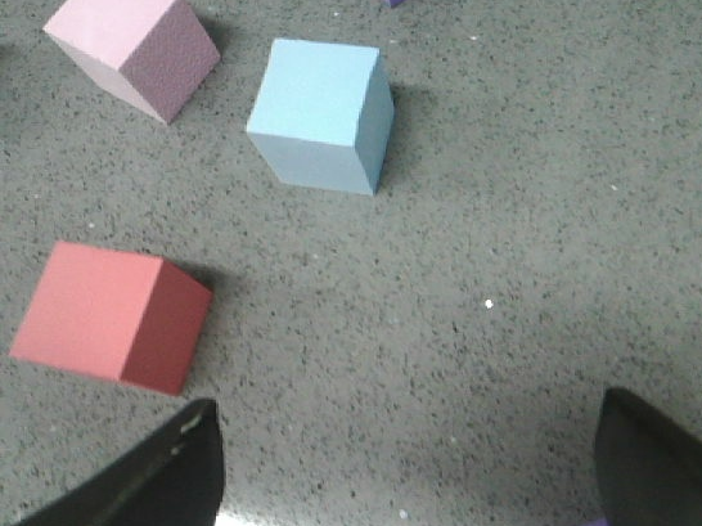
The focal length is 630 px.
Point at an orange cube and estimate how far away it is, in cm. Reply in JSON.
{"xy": [116, 315], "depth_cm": 30.7}
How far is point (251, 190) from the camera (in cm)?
38.9
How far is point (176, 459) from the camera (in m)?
0.10
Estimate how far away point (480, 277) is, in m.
0.35
